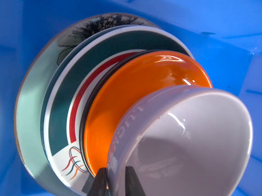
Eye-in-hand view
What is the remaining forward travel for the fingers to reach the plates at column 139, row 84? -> Roughly 4.7 centimetres
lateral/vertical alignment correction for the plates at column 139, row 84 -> 2.3 centimetres to the right, 4.8 centimetres up
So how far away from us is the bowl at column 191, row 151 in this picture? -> Roughly 13.6 centimetres
